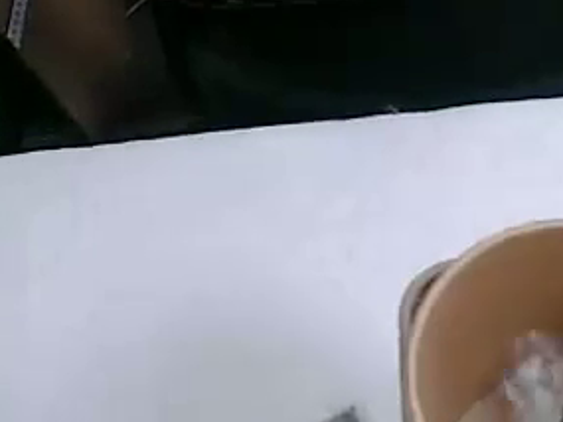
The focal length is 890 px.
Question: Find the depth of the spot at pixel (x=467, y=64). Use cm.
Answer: I'd say 82.8 cm.

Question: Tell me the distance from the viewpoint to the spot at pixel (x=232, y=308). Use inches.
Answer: Depth: 16.5 in.

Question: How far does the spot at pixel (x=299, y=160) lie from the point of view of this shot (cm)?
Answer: Roughly 46.0 cm.

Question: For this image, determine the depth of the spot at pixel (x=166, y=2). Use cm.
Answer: The camera is 80.6 cm from the spot at pixel (x=166, y=2).

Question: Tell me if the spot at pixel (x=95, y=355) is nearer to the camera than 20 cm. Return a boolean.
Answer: false

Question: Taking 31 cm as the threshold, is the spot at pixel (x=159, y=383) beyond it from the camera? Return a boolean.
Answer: true

